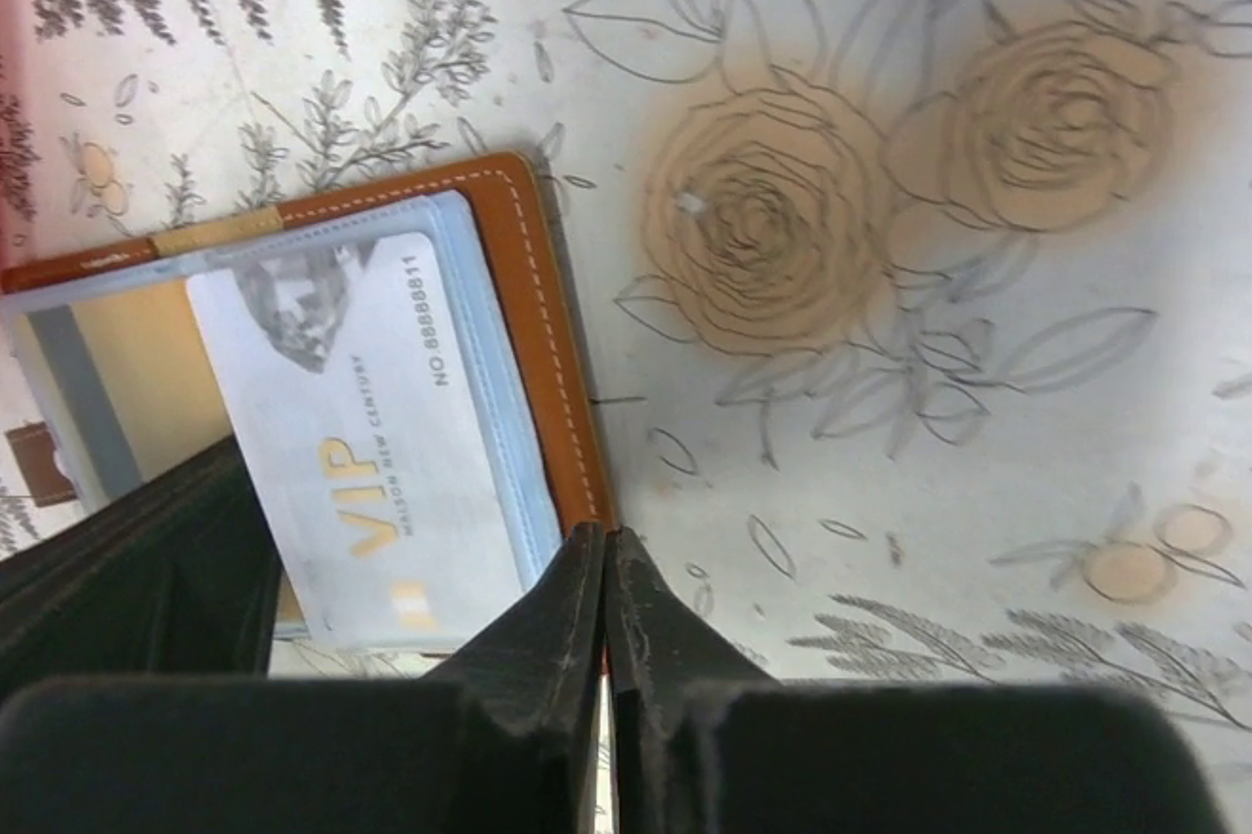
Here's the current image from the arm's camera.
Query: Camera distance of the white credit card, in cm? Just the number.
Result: 14.9
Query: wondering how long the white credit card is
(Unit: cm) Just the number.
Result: 8.2
